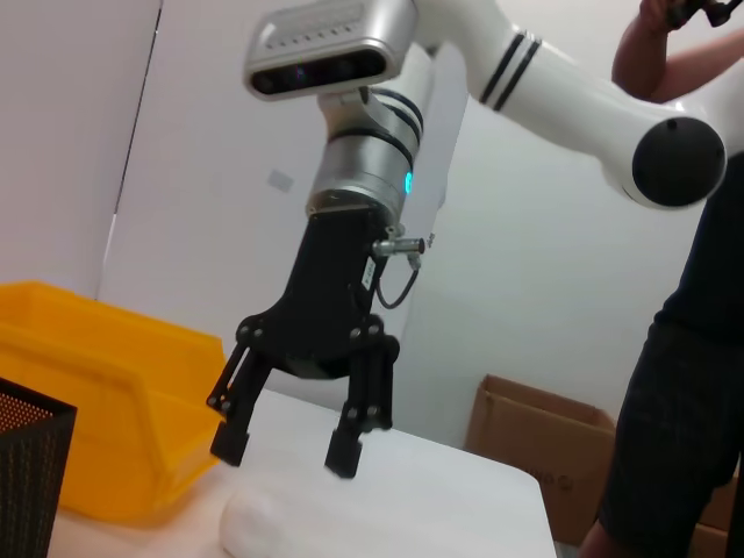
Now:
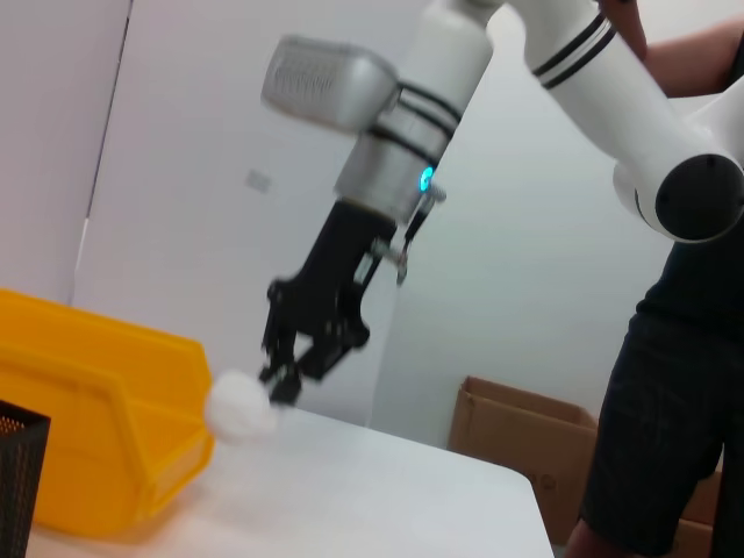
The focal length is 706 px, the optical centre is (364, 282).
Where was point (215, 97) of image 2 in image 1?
[240, 99]
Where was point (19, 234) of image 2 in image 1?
[50, 229]
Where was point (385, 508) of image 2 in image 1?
[393, 503]
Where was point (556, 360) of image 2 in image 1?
[575, 362]
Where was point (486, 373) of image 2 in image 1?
[505, 373]
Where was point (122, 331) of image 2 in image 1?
[145, 326]
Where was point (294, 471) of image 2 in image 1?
[307, 464]
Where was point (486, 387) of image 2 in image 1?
[505, 386]
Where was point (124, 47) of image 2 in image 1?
[154, 49]
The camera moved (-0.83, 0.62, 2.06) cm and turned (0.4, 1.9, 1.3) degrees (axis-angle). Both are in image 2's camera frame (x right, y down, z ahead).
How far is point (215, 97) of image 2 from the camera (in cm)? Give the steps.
Match in image 1: (240, 99)
Lens distortion: small
Corrected for the turn = (240, 99) rotated by (-0.4, -1.9, -1.3) degrees = (212, 106)
Disparity in y = 106 - 97 = 9 px, too small to triangulate
Depth by eye ≈ 84.9 cm
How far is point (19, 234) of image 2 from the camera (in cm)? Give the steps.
Match in image 1: (50, 229)
Lens distortion: small
Corrected for the turn = (50, 229) rotated by (-0.4, -1.9, -1.3) degrees = (21, 241)
Disparity in y = 241 - 234 = 7 px, too small to triangulate
Depth by eye ≈ 75.0 cm
